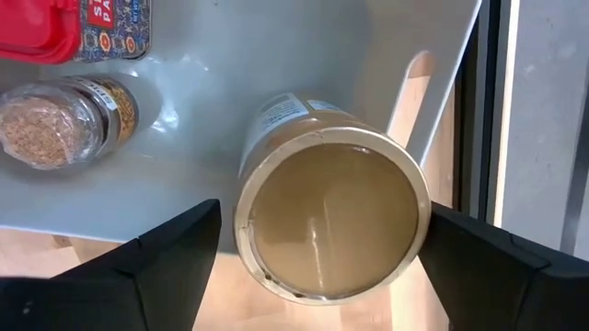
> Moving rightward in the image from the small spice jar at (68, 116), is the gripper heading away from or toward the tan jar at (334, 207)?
Toward
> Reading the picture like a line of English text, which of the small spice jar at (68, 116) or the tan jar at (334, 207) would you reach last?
The tan jar
